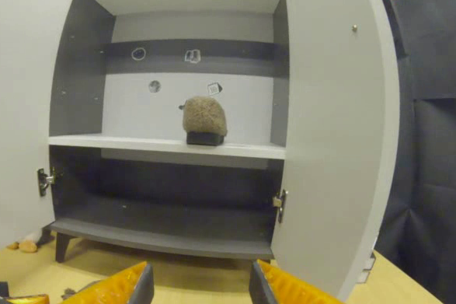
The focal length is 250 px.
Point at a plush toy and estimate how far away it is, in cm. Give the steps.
Pixel: (204, 120)
Endpoints: (182, 120), (225, 120)
Apparent size = 225 − 182 = 43 px
Physical size ≈ 6.7 cm
Depth = focal length × physical size ÷ apparent size = 250 × 6.7 ÷ 43 = 39.0 cm
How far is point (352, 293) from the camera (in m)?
0.394
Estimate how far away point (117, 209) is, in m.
0.547
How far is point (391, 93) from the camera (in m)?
0.128
